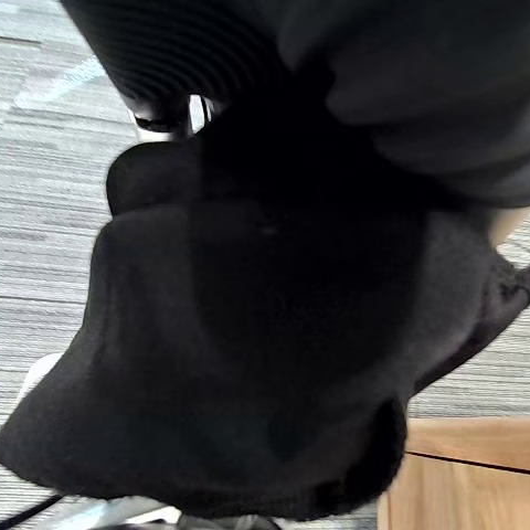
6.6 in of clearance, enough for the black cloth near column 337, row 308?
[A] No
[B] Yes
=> [B] Yes
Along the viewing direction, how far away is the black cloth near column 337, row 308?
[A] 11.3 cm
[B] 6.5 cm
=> [B] 6.5 cm
